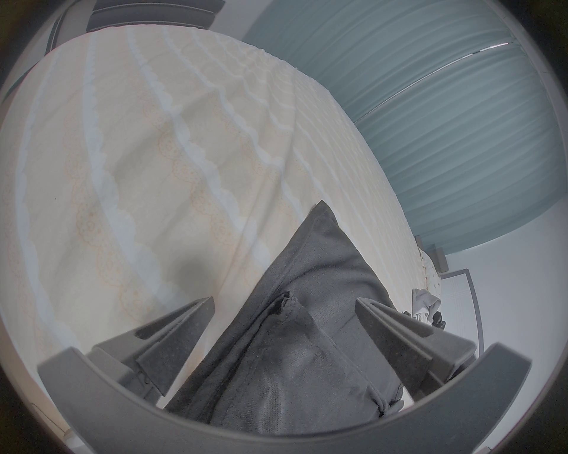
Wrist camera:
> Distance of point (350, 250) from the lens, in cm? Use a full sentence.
Point (350, 250) sits 20.2 cm from the camera.
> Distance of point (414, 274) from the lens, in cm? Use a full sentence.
Along the camera's viewing axis, point (414, 274) is 64.4 cm out.
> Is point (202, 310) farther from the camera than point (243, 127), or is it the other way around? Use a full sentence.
Of point (202, 310) and point (243, 127), the one sitting further away is point (243, 127).
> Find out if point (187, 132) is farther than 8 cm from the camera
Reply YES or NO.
YES.
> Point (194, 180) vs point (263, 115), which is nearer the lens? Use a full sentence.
Between point (194, 180) and point (263, 115), the one that comes first in depth is point (194, 180).
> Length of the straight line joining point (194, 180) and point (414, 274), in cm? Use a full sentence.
The vector from point (194, 180) to point (414, 274) has a length of 98.7 cm.
